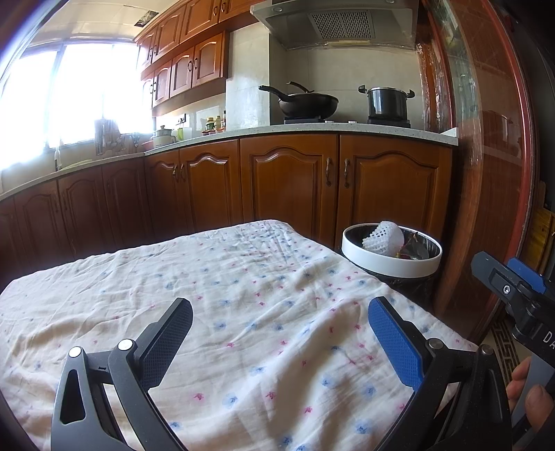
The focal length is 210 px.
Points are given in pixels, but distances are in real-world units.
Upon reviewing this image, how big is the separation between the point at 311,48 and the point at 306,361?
67.63 inches

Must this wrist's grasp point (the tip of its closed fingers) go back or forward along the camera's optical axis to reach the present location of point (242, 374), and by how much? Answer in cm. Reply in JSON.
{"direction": "forward", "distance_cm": 4.4}

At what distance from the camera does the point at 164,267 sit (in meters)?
0.361

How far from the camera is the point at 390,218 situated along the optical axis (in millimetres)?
746

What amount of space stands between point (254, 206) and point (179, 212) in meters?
0.543

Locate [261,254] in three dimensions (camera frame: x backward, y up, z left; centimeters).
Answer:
(-40.8, -3.8, 3.5)

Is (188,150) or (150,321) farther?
(188,150)

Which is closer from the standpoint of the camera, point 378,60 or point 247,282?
point 247,282

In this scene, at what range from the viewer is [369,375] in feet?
0.563

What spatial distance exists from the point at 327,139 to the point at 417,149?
34.3 cm

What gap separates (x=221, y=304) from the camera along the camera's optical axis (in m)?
0.273

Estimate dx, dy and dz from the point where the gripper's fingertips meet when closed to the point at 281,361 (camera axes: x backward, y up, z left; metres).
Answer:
(-0.058, -0.091, -0.001)

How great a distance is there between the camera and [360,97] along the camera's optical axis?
108.8 cm

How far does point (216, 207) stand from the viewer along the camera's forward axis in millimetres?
1078

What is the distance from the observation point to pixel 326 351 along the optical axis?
0.661ft

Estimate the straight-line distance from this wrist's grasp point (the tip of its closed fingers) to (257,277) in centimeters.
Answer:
20.9

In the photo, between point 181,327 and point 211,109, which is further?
point 211,109

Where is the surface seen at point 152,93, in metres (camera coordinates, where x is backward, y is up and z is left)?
(-1.426, 1.293, 1.171)

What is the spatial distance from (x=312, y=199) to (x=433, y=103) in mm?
1007

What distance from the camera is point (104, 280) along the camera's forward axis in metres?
0.302

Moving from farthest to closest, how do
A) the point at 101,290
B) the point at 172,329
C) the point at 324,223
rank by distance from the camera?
the point at 324,223 > the point at 101,290 > the point at 172,329

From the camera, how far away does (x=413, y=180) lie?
66.7cm

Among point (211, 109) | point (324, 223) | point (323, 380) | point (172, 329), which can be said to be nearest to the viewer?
point (172, 329)

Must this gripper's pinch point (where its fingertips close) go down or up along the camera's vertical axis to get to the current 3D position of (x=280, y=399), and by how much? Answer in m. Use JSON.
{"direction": "down", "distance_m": 0.109}

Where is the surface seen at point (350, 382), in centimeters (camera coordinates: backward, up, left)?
(-16.7, -14.4, -6.9)

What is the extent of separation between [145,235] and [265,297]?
1.381 meters

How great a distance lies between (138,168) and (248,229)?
1207 mm
